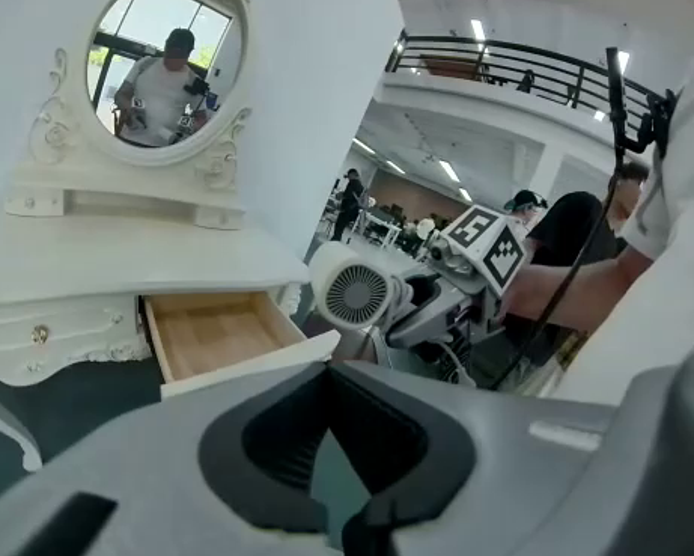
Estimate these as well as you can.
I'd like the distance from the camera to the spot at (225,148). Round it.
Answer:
Along the camera's viewing axis, the spot at (225,148) is 63 centimeters out.
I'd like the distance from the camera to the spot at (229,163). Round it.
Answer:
Along the camera's viewing axis, the spot at (229,163) is 67 centimeters out.
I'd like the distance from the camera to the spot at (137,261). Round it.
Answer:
Along the camera's viewing axis, the spot at (137,261) is 37 centimeters out.
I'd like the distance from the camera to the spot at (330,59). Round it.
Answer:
Along the camera's viewing axis, the spot at (330,59) is 70 centimeters out.
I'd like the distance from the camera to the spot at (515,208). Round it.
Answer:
Along the camera's viewing axis, the spot at (515,208) is 156 centimeters out.
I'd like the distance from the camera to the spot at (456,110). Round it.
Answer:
Along the camera's viewing axis, the spot at (456,110) is 227 centimeters out.
